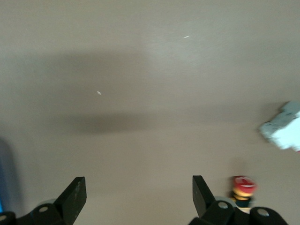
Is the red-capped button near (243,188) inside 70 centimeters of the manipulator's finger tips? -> Yes
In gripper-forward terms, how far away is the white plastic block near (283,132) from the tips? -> Looks like 14.1 centimeters.
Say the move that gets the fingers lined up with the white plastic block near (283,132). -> Translate 23.7 centimeters to the right and 1.0 centimeters up.
